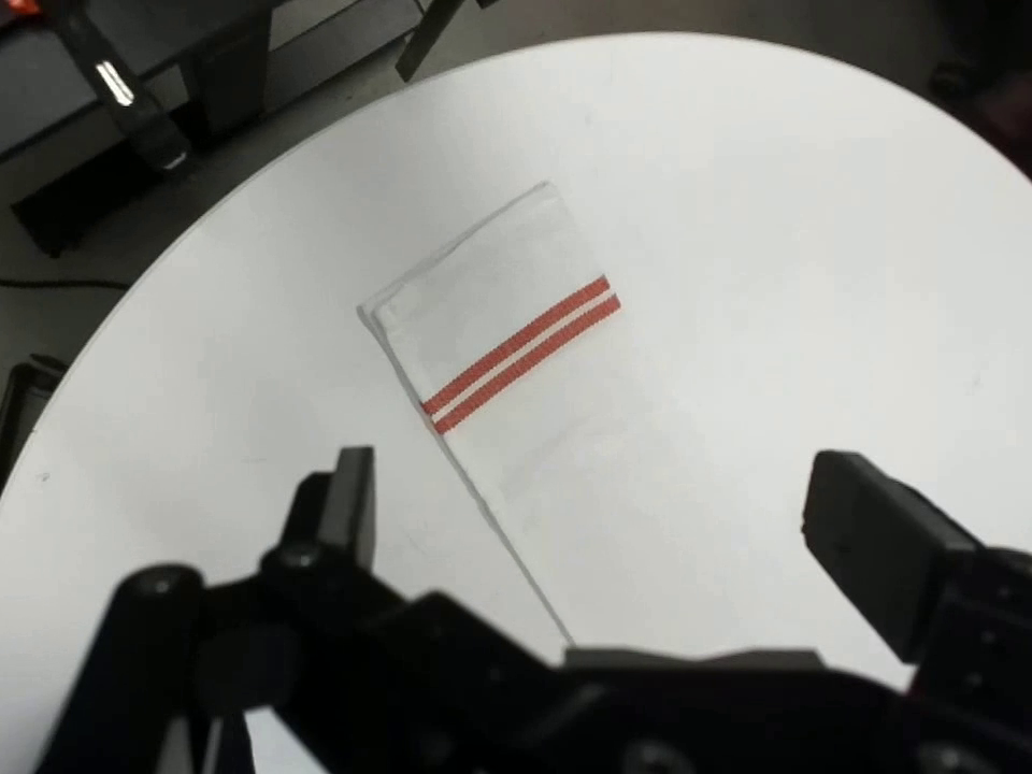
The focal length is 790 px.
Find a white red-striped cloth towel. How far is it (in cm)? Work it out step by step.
Position in the image: (498, 324)
Opposite edges: (452, 243), (652, 565)
Size in the image = sqrt((652 - 452)**2 + (565 - 243)**2) = 379 px
Actual size ~ 25.4 cm
Distance = focal length * actual size / size in the image = 790 * 25.4 / 379 = 52.9 cm
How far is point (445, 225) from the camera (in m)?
0.50
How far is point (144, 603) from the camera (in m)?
0.10
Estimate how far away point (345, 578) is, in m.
0.11
